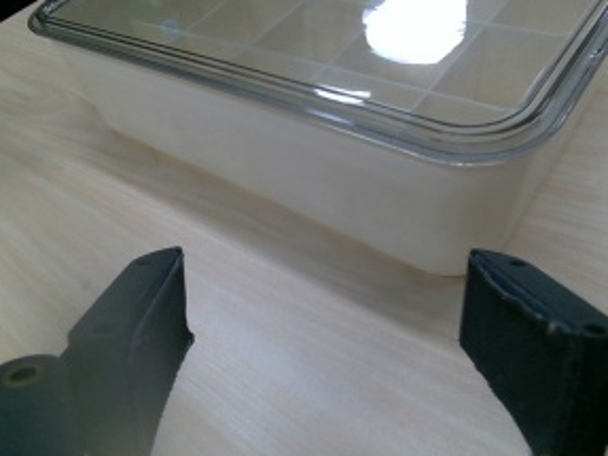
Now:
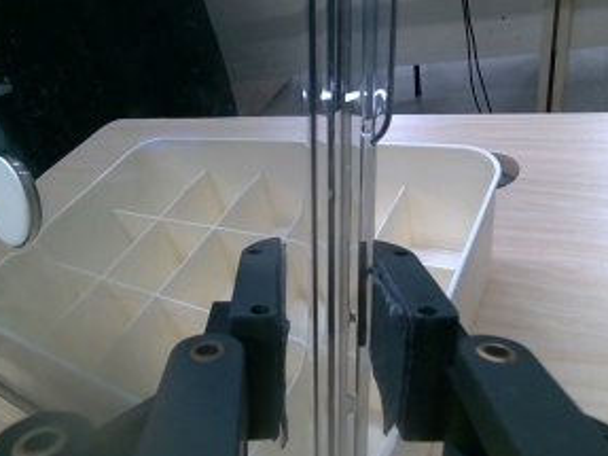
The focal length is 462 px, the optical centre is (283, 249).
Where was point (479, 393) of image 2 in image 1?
on the gripper
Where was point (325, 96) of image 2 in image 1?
out of view
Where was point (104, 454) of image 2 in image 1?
on the gripper
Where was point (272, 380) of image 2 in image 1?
on the gripper
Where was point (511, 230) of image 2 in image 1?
out of view
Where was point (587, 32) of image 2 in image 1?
out of view
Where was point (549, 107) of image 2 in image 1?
out of view
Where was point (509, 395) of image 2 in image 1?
on the gripper
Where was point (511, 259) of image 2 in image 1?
out of view
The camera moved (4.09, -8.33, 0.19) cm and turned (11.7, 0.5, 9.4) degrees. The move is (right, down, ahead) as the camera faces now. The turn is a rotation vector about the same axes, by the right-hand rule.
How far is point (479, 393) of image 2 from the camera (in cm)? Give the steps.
Same point in image 1: it moves with the camera, so can't triangulate
Estimated depth: about 6.3 cm
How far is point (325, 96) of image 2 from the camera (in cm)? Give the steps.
Same point in image 1: out of view, so can't triangulate
Estimated depth: about 7.6 cm
